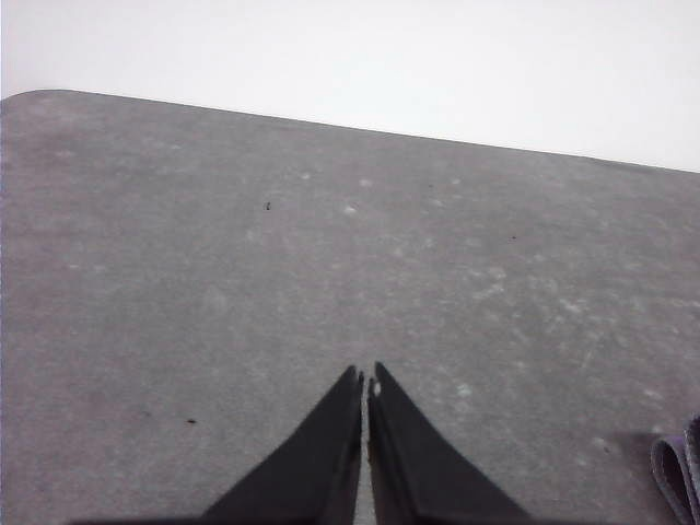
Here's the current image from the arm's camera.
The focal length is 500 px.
Depth estimate for the spot at pixel <680, 360>, please.
35.1 cm
How much extra distance from the camera does the spot at pixel <524, 391> have compared with the spot at pixel <94, 457>?
7.8 cm
What distance separates the spot at pixel <79, 454> from the spot at pixel <219, 148>?
40.8 cm
